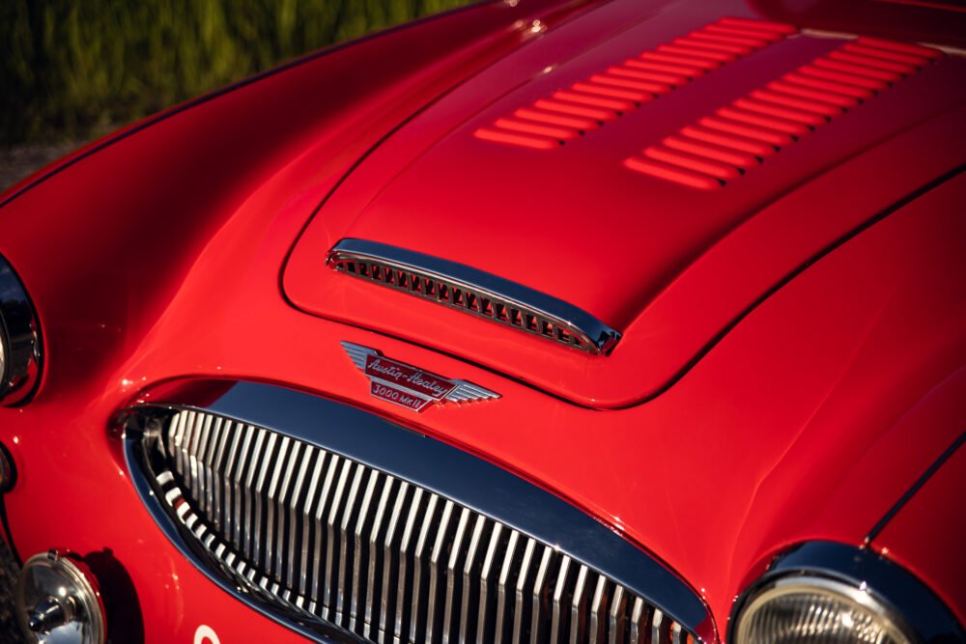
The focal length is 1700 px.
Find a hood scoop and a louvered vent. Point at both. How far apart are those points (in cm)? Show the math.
Hood scoop: pixel (472, 292), depth ≈ 179.1 cm
Louvered vent: pixel (631, 85), depth ≈ 212.5 cm
Gap in the image plane ≈ 33.0 cm
Depth gap = 212.5 − 179.1 = 33.4 cm
Straight-line distance = √(gap in the image plane² + depth gap²) = √(33.0² + 33.4²) = 47.0 cm
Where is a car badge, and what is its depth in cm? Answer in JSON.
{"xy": [411, 382], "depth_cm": 176.8}
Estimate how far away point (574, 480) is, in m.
1.654
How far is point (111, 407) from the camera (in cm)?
196.2
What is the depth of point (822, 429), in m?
1.598
